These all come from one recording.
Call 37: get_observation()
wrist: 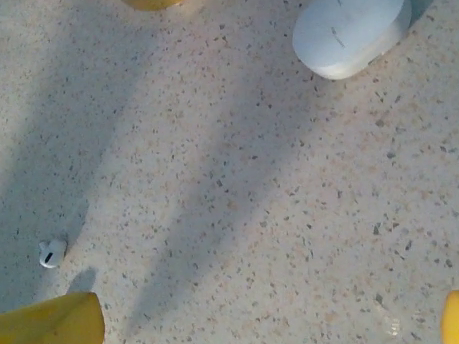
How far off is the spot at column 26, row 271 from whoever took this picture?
34.5cm
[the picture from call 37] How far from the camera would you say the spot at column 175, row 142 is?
26.8cm
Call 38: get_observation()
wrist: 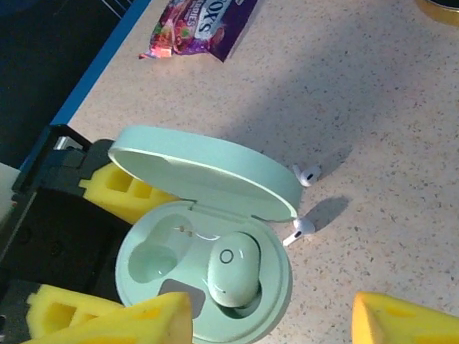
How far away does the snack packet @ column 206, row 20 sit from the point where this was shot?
52.6cm
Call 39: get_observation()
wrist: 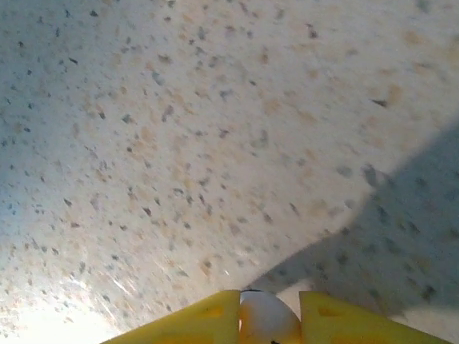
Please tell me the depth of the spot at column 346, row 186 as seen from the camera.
8.8cm
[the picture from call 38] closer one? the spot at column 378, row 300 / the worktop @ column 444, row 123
the spot at column 378, row 300
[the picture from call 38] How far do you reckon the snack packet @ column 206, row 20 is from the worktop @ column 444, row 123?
33.9cm
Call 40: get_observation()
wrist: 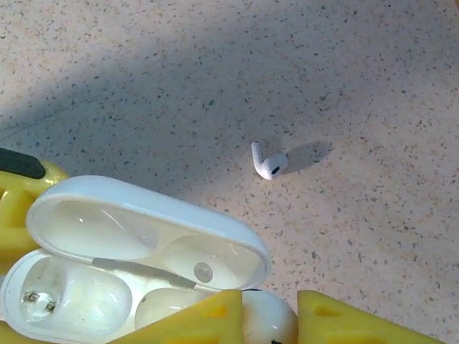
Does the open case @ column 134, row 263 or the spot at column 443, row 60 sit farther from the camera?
the spot at column 443, row 60
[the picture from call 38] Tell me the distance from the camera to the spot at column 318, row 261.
32.9cm
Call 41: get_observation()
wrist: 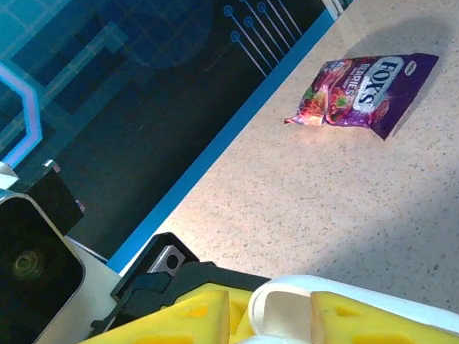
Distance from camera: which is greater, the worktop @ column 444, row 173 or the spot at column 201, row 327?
the worktop @ column 444, row 173
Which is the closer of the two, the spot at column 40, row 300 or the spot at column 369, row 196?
the spot at column 40, row 300
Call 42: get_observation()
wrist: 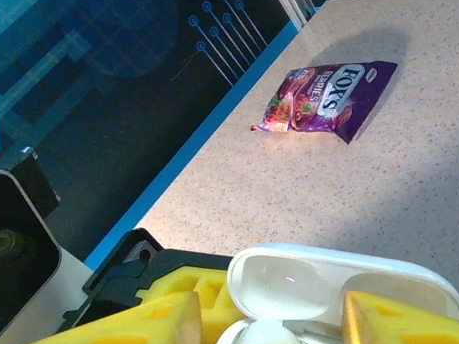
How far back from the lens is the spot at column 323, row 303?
9.5cm
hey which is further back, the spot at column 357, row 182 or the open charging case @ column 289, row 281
the spot at column 357, row 182
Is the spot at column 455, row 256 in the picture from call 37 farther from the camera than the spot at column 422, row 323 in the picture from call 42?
yes
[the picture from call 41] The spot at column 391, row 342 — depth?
6.8cm
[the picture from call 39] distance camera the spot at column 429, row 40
7.4cm
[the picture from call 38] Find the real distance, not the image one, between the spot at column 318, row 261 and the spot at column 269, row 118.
17.3cm
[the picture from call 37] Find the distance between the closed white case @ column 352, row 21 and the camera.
17.7cm
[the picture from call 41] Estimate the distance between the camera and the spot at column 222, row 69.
68.3cm
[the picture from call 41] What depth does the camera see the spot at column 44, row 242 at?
12.0cm
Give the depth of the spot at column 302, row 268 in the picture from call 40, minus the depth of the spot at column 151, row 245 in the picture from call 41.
8.8cm
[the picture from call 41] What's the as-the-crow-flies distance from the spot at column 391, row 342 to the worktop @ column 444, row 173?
33.4cm
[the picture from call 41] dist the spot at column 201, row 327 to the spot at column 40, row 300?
6.9cm
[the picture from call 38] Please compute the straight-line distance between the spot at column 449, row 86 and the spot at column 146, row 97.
40.4cm
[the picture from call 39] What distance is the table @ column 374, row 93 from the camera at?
8.1cm
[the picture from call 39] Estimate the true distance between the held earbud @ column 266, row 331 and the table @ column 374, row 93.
5.7cm
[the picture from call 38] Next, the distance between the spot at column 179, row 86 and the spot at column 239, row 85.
10.5cm
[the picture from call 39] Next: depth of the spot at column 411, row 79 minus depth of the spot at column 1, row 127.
-5.9cm
